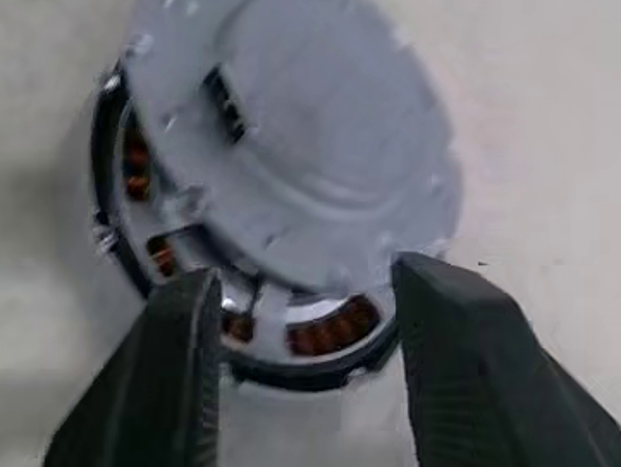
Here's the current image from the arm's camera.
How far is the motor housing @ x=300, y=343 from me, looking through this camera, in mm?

143 mm

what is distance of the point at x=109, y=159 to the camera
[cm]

13.0 cm

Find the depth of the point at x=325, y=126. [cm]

13.5 cm

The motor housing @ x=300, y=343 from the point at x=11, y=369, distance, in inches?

2.6 in

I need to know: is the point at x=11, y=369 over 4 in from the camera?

yep

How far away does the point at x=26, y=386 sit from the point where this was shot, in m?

0.149 m

